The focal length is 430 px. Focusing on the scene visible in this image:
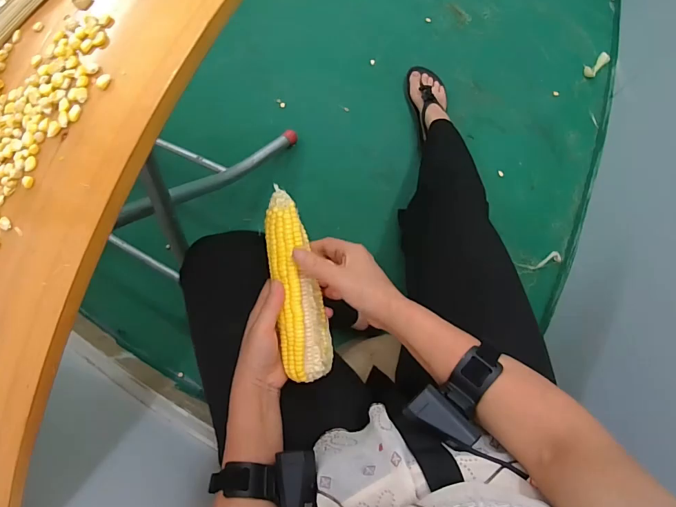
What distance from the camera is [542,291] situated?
3.116 feet

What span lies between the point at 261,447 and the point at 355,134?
777mm

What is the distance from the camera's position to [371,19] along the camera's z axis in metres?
1.017

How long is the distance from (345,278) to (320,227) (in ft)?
1.911

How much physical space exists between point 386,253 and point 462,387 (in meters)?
0.629

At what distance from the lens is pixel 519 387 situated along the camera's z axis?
1.087ft

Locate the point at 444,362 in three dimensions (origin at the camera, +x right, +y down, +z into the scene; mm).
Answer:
(97, 98, 367)

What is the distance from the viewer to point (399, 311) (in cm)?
38.5

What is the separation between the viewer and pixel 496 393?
34.1 centimetres

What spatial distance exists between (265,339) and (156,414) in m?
0.528

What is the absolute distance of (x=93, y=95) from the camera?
0.251 metres

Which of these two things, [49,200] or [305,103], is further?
[305,103]

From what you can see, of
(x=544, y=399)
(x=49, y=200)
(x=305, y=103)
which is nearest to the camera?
(x=49, y=200)

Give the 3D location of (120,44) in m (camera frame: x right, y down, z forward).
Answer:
(-0.156, -0.155, 0.254)

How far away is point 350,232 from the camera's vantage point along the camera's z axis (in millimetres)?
963

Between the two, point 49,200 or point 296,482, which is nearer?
point 49,200

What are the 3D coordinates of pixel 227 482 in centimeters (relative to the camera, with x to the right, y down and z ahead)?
(-10.1, 21.9, 35.3)

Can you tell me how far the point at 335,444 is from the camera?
0.391 meters

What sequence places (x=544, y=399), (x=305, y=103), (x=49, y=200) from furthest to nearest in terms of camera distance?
(x=305, y=103) > (x=544, y=399) > (x=49, y=200)

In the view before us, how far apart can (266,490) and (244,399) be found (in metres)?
0.095

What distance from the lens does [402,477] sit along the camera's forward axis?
321 mm

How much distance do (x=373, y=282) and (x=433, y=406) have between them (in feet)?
0.420
